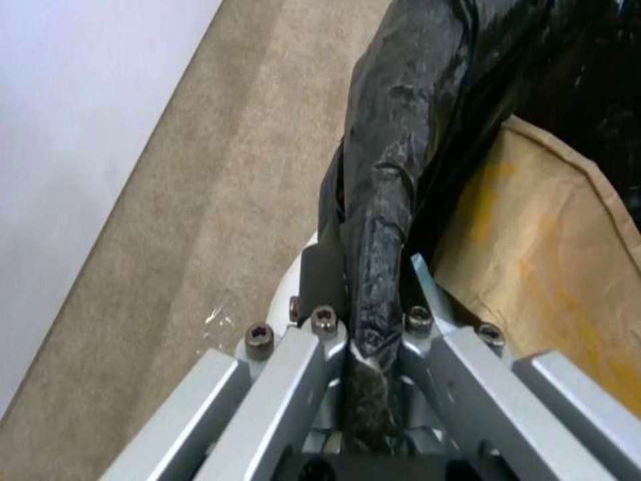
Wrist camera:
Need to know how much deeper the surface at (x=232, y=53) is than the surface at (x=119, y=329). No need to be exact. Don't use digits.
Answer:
eleven inches
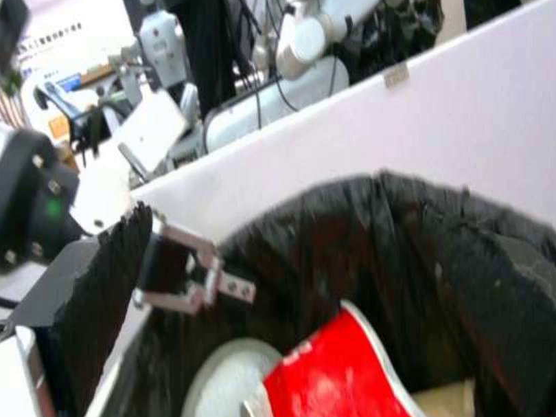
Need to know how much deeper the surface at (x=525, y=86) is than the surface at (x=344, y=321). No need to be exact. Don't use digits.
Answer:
seventeen inches
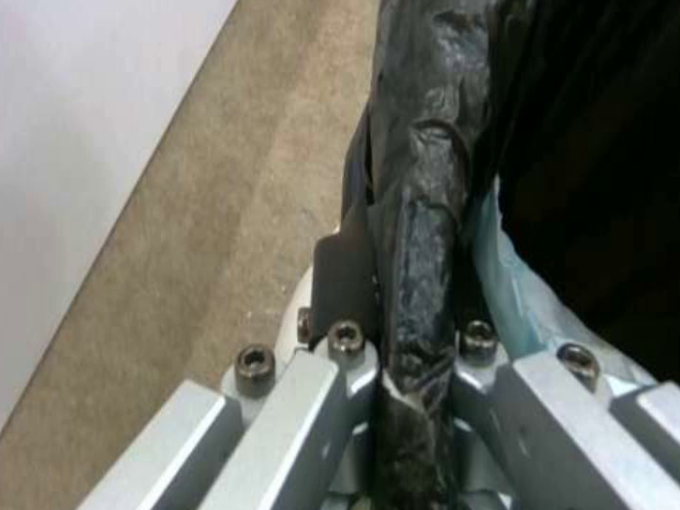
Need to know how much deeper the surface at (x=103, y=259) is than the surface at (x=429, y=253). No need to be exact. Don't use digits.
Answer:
eighteen inches
